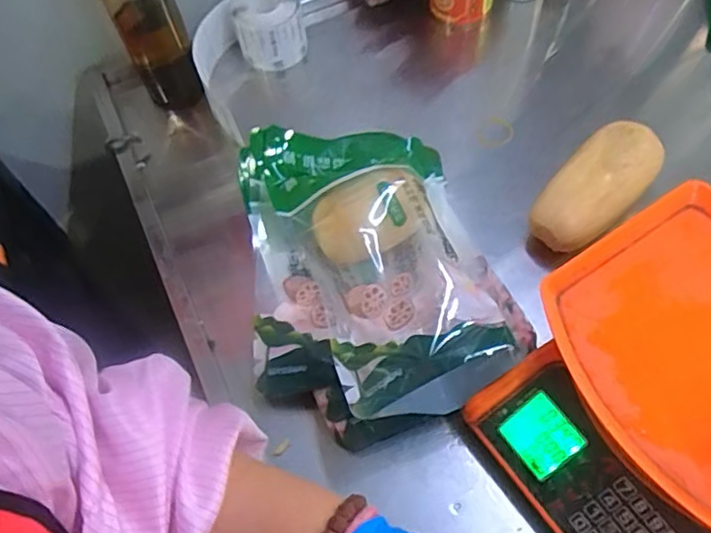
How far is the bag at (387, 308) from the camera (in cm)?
59.2
